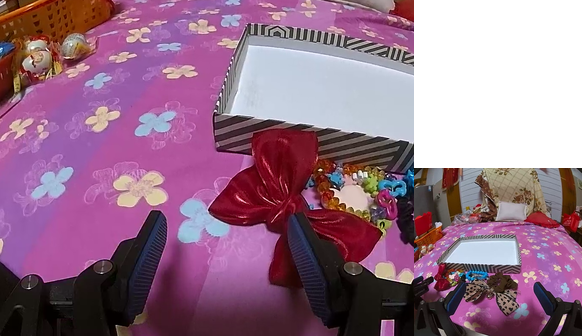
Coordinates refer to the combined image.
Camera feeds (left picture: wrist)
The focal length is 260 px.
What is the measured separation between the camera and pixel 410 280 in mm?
123

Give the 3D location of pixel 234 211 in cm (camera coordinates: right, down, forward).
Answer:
(1.8, 2.8, 16.5)

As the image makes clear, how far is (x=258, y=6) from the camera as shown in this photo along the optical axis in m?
0.53

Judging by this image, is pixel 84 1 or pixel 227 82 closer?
pixel 227 82

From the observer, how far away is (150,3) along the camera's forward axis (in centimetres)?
58.3

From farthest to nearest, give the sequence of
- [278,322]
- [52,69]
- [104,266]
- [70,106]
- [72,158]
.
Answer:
[52,69]
[70,106]
[72,158]
[278,322]
[104,266]

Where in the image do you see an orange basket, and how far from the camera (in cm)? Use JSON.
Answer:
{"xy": [59, 8], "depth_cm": 36.7}

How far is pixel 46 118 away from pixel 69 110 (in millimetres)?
33

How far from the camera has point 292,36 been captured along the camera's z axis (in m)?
0.32

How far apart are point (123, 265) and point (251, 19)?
1.552 ft

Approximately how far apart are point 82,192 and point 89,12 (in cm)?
47.5

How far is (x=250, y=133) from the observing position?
188 millimetres

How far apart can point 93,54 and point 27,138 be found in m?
0.20

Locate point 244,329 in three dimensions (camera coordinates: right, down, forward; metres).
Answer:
(0.019, 0.089, 0.123)

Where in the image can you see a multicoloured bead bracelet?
(352, 192)

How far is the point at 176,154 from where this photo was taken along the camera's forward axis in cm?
21.3

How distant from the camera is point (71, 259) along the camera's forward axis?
0.15 m

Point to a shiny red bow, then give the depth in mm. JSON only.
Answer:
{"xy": [285, 196], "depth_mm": 155}

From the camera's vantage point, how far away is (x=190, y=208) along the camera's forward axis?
17.9cm
